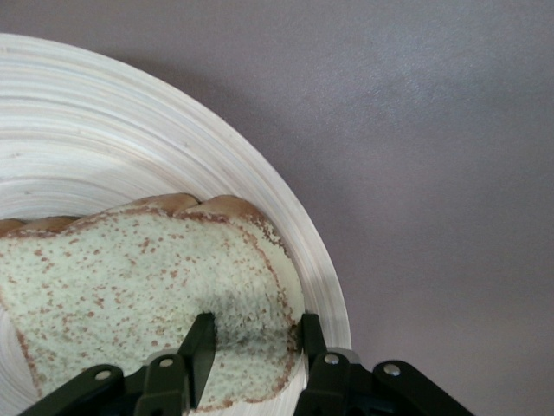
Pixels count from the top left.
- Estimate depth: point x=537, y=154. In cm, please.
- approximately 18.9 centimeters
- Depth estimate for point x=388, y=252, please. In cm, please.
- approximately 19.6 centimeters
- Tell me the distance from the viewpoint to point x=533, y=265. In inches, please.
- approximately 7.9 inches
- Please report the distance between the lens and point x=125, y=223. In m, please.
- approximately 0.146 meters
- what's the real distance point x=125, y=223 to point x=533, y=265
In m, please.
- approximately 0.230 meters
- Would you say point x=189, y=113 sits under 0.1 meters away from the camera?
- nope
